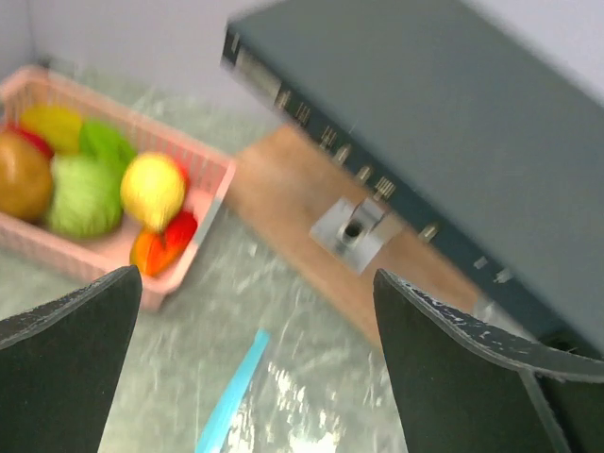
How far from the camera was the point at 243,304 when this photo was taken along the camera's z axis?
524mm

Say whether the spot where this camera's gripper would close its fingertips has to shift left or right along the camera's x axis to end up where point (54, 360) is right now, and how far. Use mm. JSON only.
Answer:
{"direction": "left", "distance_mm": 39}

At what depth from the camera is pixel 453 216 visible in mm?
309

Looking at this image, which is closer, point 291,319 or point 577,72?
point 291,319

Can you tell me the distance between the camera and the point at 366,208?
590mm

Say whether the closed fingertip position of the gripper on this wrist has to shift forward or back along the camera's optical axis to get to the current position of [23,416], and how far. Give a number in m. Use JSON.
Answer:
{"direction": "back", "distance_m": 0.072}

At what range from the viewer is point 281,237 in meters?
0.59

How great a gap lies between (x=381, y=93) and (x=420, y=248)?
395mm

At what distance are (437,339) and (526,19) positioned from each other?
2.103 ft

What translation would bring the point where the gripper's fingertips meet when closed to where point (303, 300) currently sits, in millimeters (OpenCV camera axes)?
(18, 84, 414)

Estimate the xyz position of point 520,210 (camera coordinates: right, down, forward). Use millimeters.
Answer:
(172, -12, 332)

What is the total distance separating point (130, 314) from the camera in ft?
0.45

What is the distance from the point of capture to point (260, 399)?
1.530 feet

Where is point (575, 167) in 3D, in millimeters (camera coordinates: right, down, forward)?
(245, -53, 382)

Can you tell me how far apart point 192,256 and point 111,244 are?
12.6 centimetres

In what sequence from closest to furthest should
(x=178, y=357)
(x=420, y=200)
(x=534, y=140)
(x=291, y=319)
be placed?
(x=420, y=200) < (x=534, y=140) < (x=178, y=357) < (x=291, y=319)

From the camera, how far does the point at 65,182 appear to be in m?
0.42

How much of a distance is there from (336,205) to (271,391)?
1.027 feet

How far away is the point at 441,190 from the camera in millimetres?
317

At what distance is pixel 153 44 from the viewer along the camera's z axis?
24.25 inches

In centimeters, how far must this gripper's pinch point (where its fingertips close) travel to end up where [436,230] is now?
21.2

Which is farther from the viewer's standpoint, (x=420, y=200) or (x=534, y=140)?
(x=534, y=140)

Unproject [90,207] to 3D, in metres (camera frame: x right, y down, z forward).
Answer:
(-0.233, -0.021, 0.432)

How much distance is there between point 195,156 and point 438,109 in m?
0.31

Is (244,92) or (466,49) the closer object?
(466,49)

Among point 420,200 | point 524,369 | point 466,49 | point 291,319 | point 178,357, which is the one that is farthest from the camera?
point 291,319

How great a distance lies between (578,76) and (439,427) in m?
0.73
